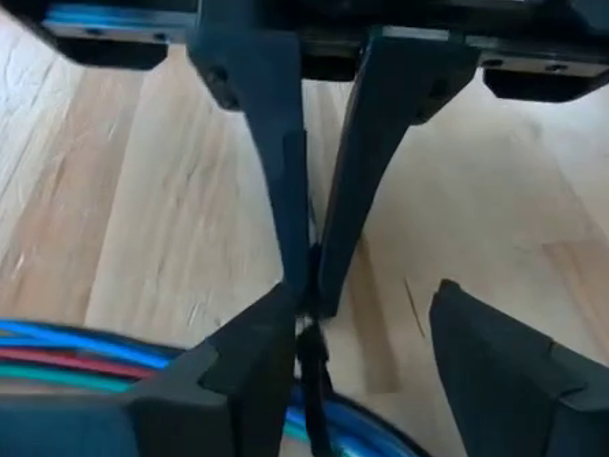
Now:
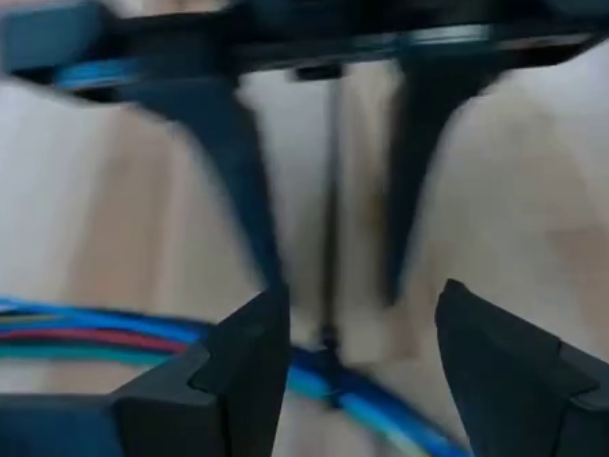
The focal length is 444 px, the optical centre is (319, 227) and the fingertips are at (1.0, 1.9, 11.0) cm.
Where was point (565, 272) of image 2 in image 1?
[563, 285]
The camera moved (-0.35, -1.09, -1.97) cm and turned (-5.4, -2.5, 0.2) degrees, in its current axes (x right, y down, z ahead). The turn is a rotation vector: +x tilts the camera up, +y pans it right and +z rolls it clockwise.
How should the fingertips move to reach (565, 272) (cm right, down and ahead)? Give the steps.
Same point in image 1: (563, 285)
Lens distortion: small
With the camera's turn undone = (563, 285) rotated by (5.4, 2.5, -0.2) degrees = (587, 243)
Disparity in y = 243 - 272 = -29 px
Pixels from centre = 243 - 227 = 16 px
Depth = (focal length * move down - pixels from centre * move ahead) / disparity = (444 * (-1.09) - 16 * (-1.97)) / (-29) = (-483.96 - (-31.52)) / (-29) = -452.44 / (-29) = 15.6 cm
Right of the camera = (x - centre x) * depth / focal length = (565 - 319) * 15.6 / 444 = 8.6 cm
Down from the camera = (y - centre y) * depth / focal length = (272 - 227) * 15.6 / 444 = 1.6 cm
Offset = (right, down, depth) - fingertips = (8.6, 1.6, 15.6) - (1.0, 1.9, 11.0) = (7.6, -0.3, 4.6) cm
If I closed now, would that point be between the fingertips? no
